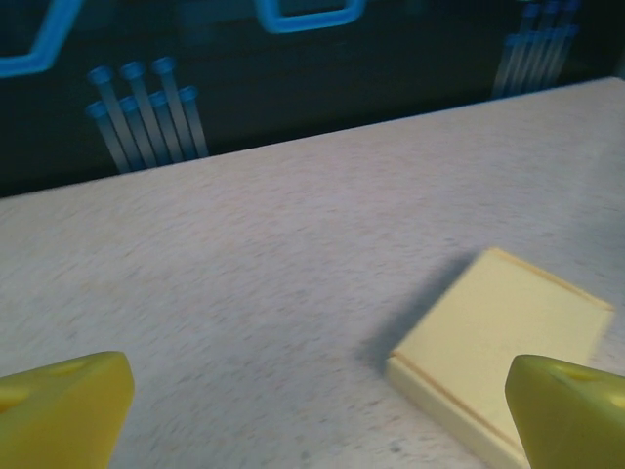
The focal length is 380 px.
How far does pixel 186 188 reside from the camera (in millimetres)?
491

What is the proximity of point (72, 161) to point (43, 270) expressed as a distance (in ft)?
0.585

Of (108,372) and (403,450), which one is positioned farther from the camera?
(403,450)

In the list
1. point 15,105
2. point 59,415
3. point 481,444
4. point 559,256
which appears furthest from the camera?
point 15,105

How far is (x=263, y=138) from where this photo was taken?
57.6cm

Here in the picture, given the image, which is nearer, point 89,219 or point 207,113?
point 89,219

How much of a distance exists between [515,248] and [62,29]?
0.543m

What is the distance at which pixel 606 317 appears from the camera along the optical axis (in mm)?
286

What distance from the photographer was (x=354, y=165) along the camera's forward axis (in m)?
0.512

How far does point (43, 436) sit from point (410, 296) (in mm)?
326

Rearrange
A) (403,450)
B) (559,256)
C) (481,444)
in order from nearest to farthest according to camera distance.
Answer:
(481,444), (403,450), (559,256)

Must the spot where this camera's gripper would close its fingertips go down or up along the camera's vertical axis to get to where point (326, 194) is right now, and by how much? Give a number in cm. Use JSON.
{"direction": "up", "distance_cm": 8.2}

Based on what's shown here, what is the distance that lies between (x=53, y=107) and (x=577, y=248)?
62.1cm

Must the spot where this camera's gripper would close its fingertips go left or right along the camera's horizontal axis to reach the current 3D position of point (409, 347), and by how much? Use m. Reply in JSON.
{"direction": "right", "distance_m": 0.070}

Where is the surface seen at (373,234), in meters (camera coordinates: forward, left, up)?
(0.419, -0.067, -0.001)

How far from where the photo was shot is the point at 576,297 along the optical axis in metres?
0.300

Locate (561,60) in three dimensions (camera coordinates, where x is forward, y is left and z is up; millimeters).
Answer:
(647, -428, 299)

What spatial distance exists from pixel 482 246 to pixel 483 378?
0.177 m

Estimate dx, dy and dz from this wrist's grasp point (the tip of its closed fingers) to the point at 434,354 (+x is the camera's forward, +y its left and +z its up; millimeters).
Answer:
(180, -86, -52)

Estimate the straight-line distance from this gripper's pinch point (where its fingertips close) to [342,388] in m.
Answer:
0.226

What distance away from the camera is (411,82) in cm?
59.1

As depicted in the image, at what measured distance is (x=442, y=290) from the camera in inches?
14.27

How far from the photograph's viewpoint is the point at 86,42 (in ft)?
1.402

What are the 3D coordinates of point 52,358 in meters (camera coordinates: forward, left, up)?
(0.327, 0.226, -0.108)

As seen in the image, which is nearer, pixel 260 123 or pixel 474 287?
pixel 474 287

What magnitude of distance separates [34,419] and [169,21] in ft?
1.584

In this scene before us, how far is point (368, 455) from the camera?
0.265 meters
